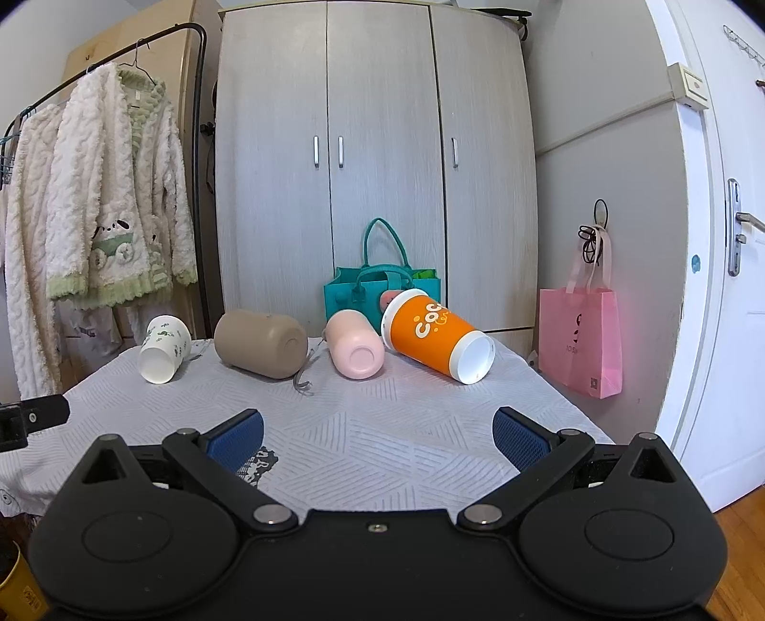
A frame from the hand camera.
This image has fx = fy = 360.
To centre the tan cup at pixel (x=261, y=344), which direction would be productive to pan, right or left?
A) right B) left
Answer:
B
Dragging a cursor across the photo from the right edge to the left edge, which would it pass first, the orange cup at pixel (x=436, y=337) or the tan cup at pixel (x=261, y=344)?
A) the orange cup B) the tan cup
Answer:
A
